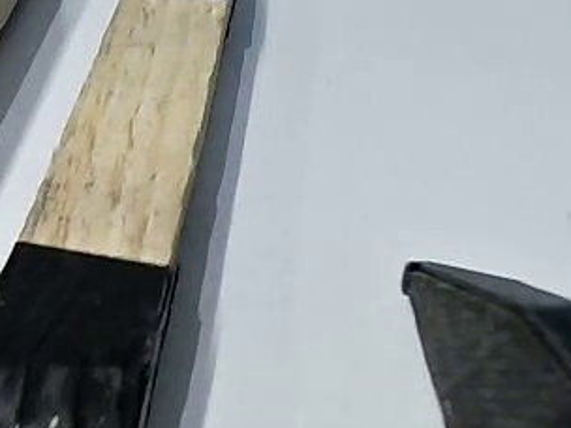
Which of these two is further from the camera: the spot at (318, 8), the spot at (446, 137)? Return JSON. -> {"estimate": "spot at (318, 8)"}
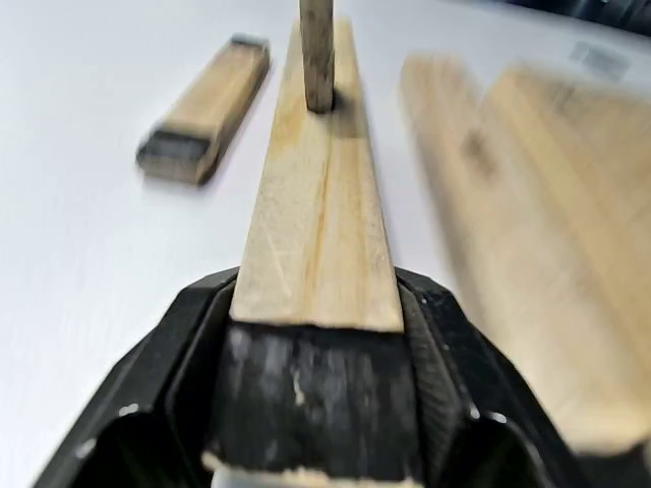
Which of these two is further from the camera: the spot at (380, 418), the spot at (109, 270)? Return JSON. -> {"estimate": "spot at (109, 270)"}
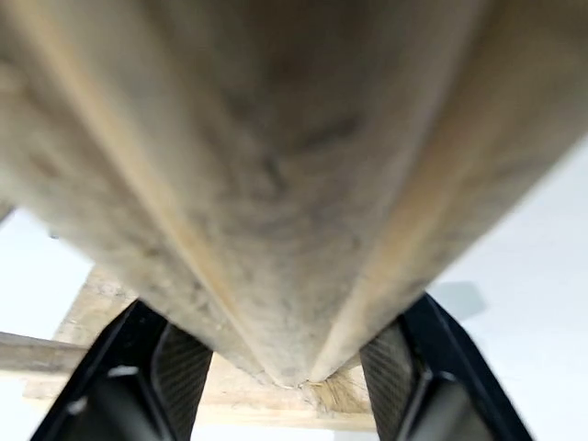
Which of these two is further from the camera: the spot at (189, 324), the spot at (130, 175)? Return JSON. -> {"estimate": "spot at (189, 324)"}
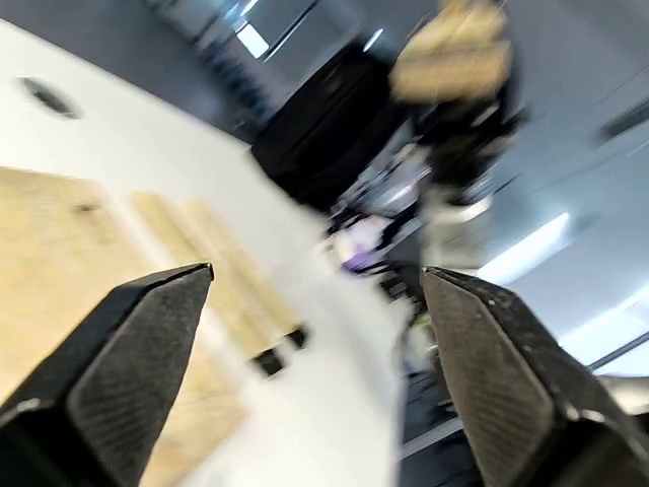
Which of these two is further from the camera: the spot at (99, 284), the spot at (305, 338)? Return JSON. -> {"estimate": "spot at (305, 338)"}
